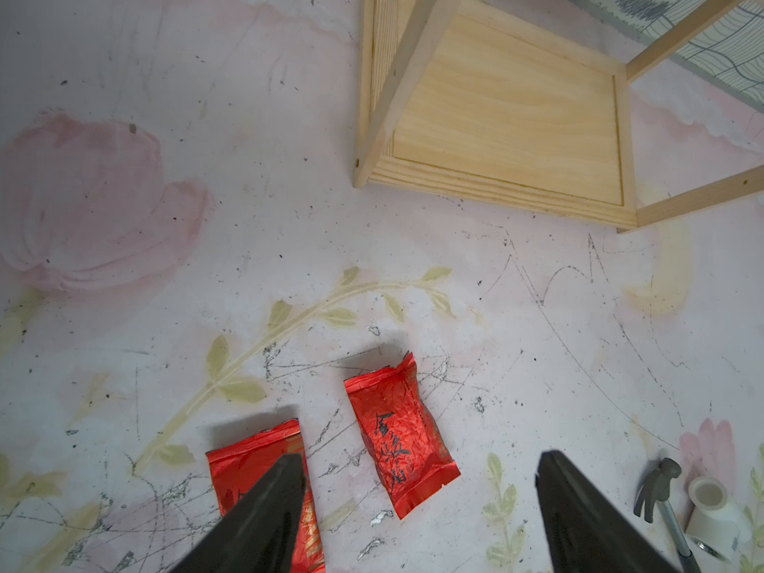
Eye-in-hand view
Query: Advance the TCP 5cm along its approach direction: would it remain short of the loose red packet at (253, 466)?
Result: Yes.
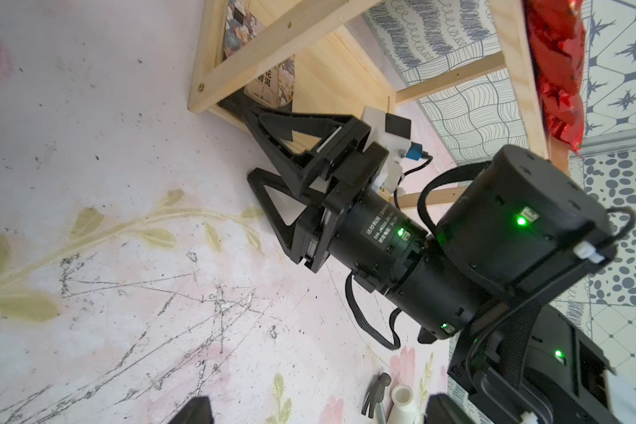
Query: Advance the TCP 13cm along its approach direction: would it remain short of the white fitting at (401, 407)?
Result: Yes.
